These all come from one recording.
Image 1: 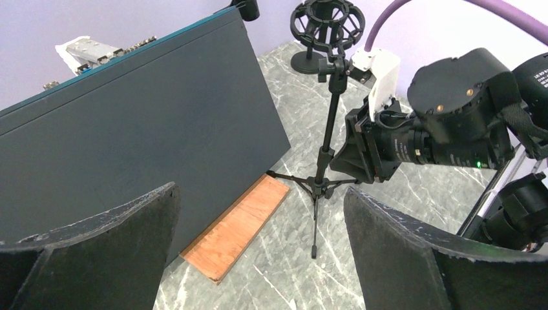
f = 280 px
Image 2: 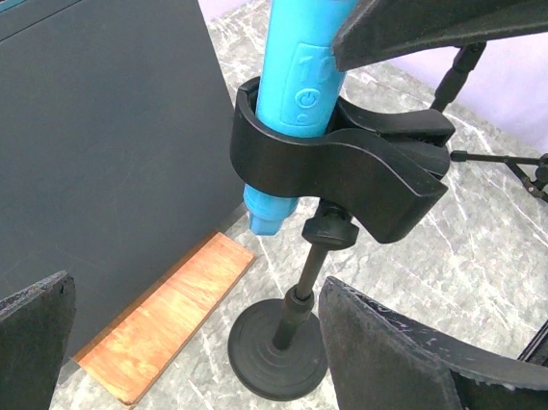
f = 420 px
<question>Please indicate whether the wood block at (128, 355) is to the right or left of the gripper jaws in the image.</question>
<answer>Left.</answer>
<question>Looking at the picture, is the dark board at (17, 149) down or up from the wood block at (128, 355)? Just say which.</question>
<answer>Up.</answer>
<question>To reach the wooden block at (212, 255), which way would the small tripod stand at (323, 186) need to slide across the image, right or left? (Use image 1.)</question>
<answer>Left.</answer>
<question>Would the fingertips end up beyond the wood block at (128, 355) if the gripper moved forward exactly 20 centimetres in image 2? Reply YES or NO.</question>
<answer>YES.</answer>
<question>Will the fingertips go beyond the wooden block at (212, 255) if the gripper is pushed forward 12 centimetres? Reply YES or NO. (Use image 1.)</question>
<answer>YES.</answer>
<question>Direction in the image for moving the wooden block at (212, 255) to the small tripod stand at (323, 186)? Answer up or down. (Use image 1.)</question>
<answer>Up.</answer>
